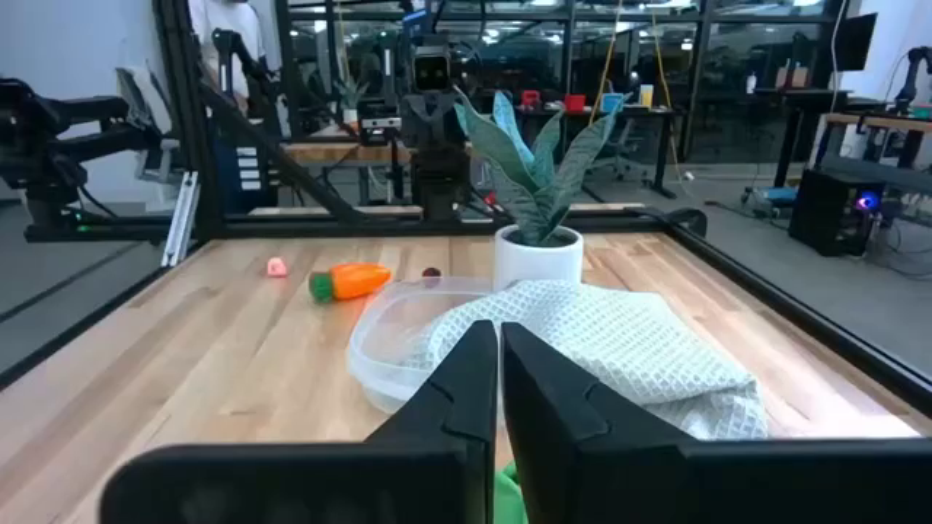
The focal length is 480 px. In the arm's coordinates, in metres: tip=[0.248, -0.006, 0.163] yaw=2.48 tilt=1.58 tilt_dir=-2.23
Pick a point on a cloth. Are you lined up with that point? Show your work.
Cloth: pixel (613, 328)
Spot straight below the gripper: below the picture
Gap right in the picture ≈ 0.106 m
Gap up in the picture ≈ 0.235 m
Picture right, in the arm's axes = (cos(yaw), sin(yaw)) = (cos(2.48), sin(2.48)) = (-0.789, 0.614)
Picture up, in the arm's axes = (-sin(yaw), cos(yaw)) = (-0.614, -0.789)
Move = gap right × picture right + gap up × picture up = 0.106 × (-0.789, 0.614) + 0.235 × (-0.614, -0.789) = (-0.228, -0.120) m
Target = tip + move = (0.248, -0.006) + (-0.228, -0.120) = (0.020, -0.126) m
Length of the move = √((-0.228)² + (-0.120)²) = 0.258 m
Lined up (within 0.02 m)? 0.258 ≥ 0.02, so no
